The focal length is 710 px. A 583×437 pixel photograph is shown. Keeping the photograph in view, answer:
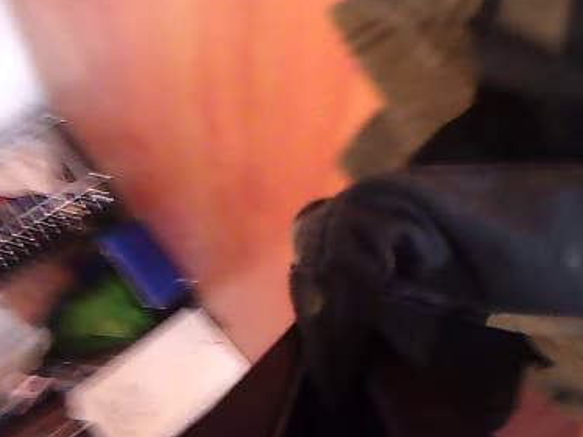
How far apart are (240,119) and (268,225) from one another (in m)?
0.08

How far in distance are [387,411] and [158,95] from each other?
407 mm

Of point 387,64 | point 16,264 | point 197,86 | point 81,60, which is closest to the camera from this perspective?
point 387,64

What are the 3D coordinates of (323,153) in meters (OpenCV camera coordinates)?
(0.015, -0.030, 0.325)

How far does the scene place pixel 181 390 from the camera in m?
0.76

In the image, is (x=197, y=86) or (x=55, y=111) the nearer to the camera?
(x=197, y=86)

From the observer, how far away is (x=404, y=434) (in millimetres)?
90

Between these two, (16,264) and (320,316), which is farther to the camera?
(16,264)

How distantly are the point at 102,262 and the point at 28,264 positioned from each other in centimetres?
7.6

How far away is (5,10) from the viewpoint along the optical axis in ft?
2.29

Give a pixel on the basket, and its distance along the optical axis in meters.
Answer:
(31, 216), 0.769 meters

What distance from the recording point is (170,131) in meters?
0.50

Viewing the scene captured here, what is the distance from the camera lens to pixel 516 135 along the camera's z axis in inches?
7.32

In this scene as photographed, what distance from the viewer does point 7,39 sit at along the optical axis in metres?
0.73

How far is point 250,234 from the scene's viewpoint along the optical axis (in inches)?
18.96

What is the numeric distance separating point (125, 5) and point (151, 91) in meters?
0.07

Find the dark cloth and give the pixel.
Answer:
[558,239]

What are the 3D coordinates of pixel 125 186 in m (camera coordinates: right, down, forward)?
(-0.167, -0.033, 0.723)

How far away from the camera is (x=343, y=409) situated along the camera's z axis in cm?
10.4
